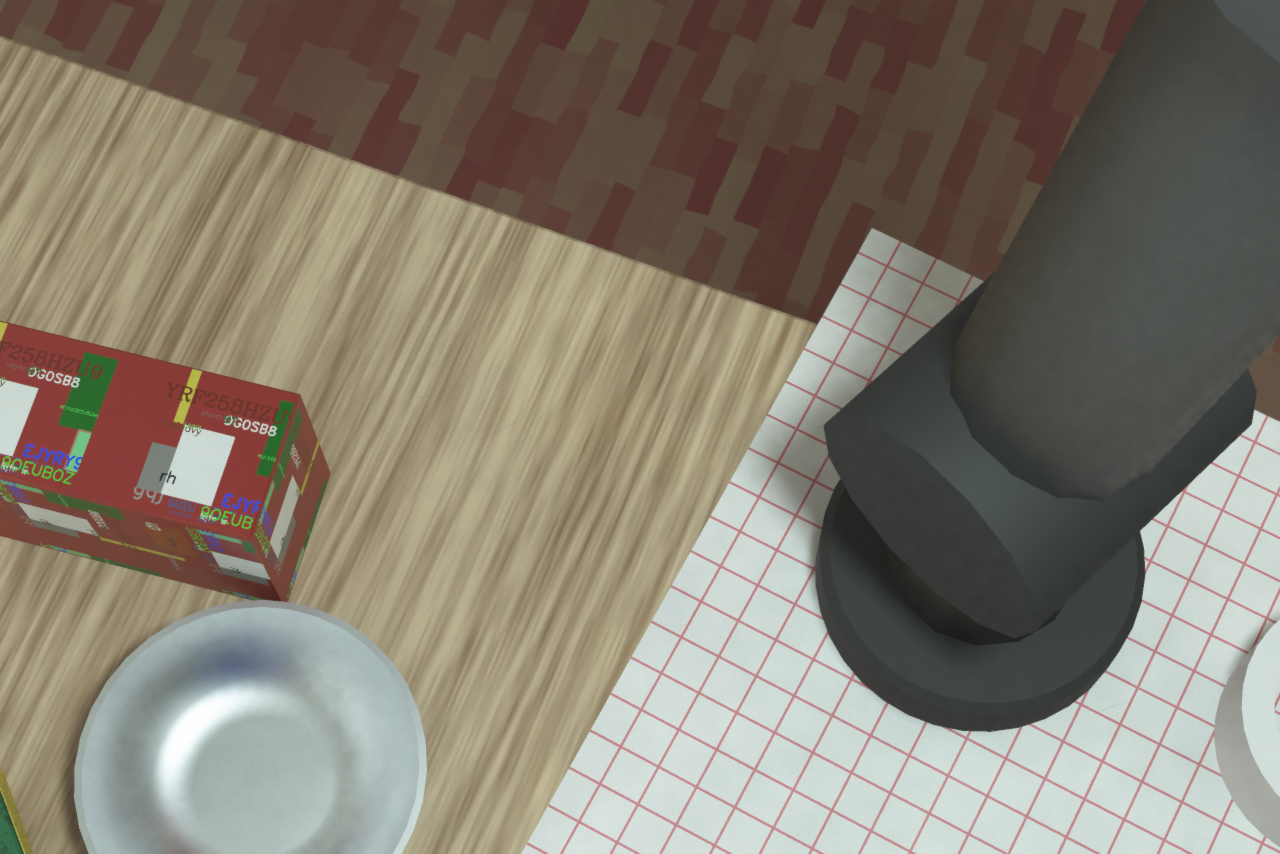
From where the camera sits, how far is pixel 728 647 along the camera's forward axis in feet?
3.145

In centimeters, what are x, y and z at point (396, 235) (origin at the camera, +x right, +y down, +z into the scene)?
(-10.9, -8.5, 103.0)

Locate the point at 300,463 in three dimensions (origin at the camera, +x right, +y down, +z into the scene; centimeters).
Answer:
(-13.7, 1.5, 93.1)

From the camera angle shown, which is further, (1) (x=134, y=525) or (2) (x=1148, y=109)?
(1) (x=134, y=525)

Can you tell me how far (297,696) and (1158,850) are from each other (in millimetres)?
354

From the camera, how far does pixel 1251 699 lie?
2.952 ft

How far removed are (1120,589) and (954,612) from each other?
80 millimetres

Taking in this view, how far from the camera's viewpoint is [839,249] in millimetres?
1920

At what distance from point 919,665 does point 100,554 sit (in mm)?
342

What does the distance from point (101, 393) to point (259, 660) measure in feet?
0.423

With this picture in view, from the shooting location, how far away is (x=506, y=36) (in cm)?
199.6

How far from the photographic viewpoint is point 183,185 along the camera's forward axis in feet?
3.411

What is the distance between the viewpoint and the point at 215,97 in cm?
197.7

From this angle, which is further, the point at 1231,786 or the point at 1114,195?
the point at 1231,786

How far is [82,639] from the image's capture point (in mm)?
963

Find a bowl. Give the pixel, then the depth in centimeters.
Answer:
[252,741], 94.3 centimeters

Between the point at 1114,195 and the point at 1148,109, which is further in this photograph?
the point at 1114,195

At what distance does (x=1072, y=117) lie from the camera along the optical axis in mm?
1963
